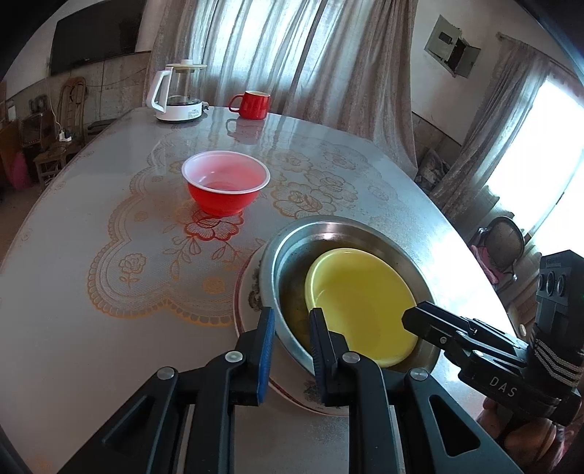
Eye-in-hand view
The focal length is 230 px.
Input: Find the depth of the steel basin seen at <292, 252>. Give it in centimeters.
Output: Approx. 19.7 cm
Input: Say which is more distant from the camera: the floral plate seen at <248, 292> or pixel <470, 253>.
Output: Pixel <470, 253>
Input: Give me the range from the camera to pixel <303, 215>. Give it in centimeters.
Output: Approx. 33.5 cm
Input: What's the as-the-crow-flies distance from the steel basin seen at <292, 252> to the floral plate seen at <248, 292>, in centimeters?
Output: Approx. 5.2 cm
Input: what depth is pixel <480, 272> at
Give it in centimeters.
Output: Approx. 42.9 cm
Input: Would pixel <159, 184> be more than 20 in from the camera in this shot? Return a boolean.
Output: False
